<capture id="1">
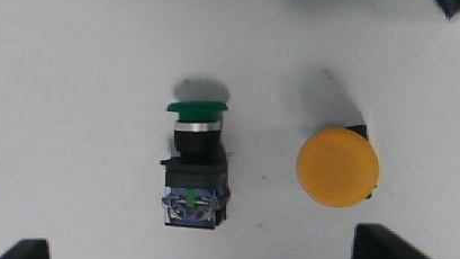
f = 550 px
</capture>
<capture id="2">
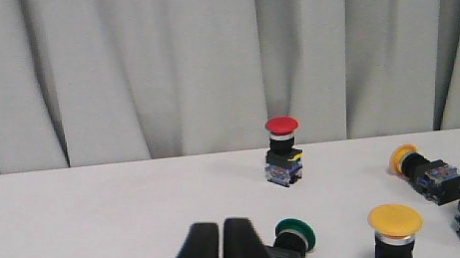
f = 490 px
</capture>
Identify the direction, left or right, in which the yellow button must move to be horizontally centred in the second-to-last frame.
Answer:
Left.
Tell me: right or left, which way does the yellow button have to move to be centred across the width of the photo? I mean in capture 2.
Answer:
Left.
